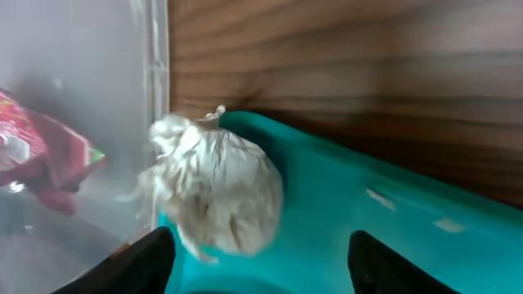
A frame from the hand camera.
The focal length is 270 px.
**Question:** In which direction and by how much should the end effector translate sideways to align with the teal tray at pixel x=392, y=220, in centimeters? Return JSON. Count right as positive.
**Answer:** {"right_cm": 5.6}

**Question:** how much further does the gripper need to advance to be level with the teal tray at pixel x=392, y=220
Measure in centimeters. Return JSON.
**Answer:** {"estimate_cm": 1.7}

